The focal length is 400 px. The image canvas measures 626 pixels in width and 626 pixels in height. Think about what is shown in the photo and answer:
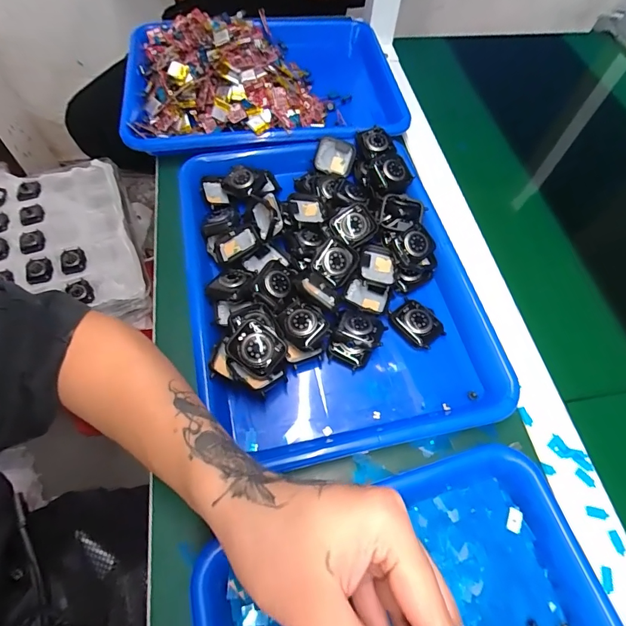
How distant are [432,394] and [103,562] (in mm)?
316

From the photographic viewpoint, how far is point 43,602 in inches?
12.40

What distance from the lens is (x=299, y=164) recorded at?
450 millimetres

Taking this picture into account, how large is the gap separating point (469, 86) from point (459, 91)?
0.017 m

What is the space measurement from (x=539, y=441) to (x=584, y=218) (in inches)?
73.18

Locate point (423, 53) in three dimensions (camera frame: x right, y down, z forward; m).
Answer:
(0.180, -0.422, 0.650)

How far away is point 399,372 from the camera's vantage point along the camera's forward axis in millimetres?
345

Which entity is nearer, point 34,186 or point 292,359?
point 292,359

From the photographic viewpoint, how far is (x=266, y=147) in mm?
447

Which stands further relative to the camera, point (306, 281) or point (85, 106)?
point (85, 106)

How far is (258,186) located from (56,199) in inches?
19.79

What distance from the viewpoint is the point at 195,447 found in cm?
22.2

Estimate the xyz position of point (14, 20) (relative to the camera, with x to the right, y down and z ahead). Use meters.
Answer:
(-0.833, -0.817, 1.116)

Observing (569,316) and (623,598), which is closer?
(623,598)

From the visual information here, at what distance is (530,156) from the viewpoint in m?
0.828

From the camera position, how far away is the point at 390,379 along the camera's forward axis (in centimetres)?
34.4

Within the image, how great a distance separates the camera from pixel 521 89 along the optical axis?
28.31 inches

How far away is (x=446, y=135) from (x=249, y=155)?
53.0cm

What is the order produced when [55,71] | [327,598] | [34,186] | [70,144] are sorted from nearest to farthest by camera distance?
[327,598], [34,186], [55,71], [70,144]

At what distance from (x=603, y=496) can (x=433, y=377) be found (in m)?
0.150

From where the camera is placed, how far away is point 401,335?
360 millimetres

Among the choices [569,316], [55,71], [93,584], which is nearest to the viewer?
[93,584]

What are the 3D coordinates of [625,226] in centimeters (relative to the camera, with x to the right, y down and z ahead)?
(134.9, -37.2, 172.4)
